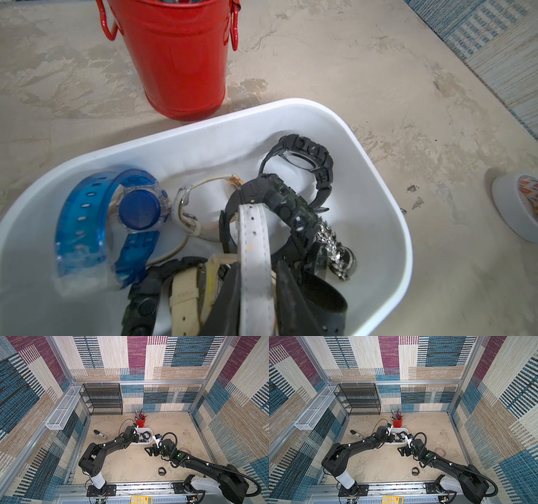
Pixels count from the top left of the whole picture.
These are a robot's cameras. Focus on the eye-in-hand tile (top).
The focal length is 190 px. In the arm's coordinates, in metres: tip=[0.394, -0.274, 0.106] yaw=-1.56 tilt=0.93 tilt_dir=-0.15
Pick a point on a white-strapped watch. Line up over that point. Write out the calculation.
White-strapped watch: pixel (253, 247)
Where the gripper would land: (260, 269)
Offset right in the picture ≈ -0.006 m
Offset up in the picture ≈ 0.009 m
Picture right, in the arm's axes = (cos(yaw), sin(yaw)) = (cos(-1.56), sin(-1.56)) = (0.011, -1.000)
Picture up, in the arm's axes = (-sin(yaw), cos(yaw)) = (1.000, 0.011)
Move = offset right × picture right + offset up × picture up = -0.006 × (0.011, -1.000) + 0.009 × (1.000, 0.011) = (0.009, 0.006) m
Goal = tip + move = (0.394, -0.274) + (0.009, 0.006) = (0.403, -0.268) m
Distance to move = √(0.009² + 0.006²) = 0.011 m
Already lined up (within 0.02 m)? 0.011 < 0.02, so yes
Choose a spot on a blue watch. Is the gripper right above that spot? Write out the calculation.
Blue watch: pixel (140, 206)
Where the gripper would land: (260, 269)
Offset right in the picture ≈ -0.081 m
Offset up in the picture ≈ 0.038 m
Picture right, in the arm's axes = (cos(yaw), sin(yaw)) = (cos(-1.56), sin(-1.56)) = (0.011, -1.000)
Picture up, in the arm's axes = (-sin(yaw), cos(yaw)) = (1.000, 0.011)
Move = offset right × picture right + offset up × picture up = -0.081 × (0.011, -1.000) + 0.038 × (1.000, 0.011) = (0.037, 0.081) m
Goal = tip + move = (0.394, -0.274) + (0.037, 0.081) = (0.431, -0.193) m
Distance to move = √(0.037² + 0.081²) = 0.089 m
Lined up (within 0.02 m)? 0.089 ≥ 0.02, so no
